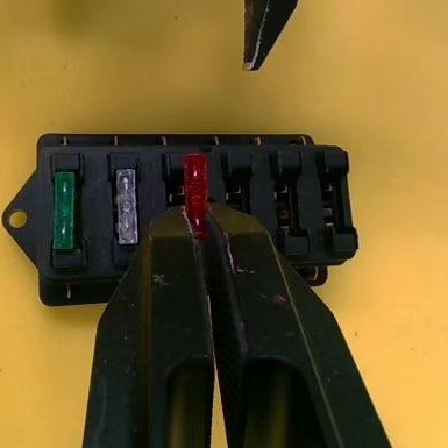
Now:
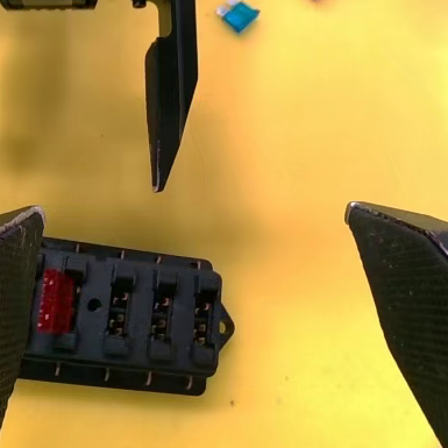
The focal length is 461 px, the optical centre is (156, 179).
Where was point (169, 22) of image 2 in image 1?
out of view
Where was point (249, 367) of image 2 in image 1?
hidden
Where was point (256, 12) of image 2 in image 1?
out of view
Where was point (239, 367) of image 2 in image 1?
hidden
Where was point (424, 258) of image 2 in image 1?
on the gripper
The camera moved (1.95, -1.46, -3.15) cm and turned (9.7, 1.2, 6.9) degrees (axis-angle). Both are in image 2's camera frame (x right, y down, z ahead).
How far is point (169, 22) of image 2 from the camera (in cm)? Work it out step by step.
Same point in image 1: out of view, so can't triangulate
Depth by eye ≈ 15.9 cm
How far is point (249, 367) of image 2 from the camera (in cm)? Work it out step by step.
Same point in image 1: hidden, so can't triangulate
Depth by eye ≈ 17.9 cm
